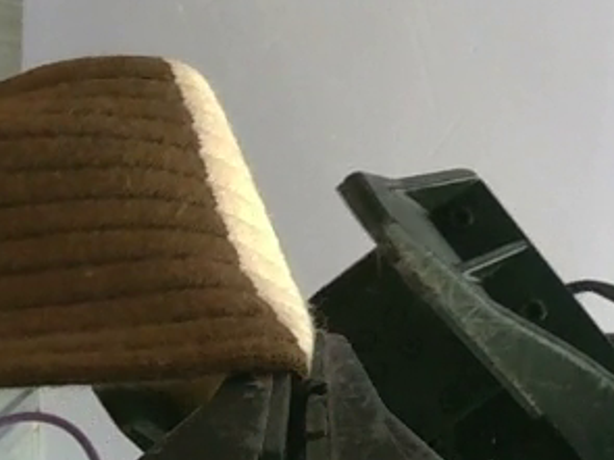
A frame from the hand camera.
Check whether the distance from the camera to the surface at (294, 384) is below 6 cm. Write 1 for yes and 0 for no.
0
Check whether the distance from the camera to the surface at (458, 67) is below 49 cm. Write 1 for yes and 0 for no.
0
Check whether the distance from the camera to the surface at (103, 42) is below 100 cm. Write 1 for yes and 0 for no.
1
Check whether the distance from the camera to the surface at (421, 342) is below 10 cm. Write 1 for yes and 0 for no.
0
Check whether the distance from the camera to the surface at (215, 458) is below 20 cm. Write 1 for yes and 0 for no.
1
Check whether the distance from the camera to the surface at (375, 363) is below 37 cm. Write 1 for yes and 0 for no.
1
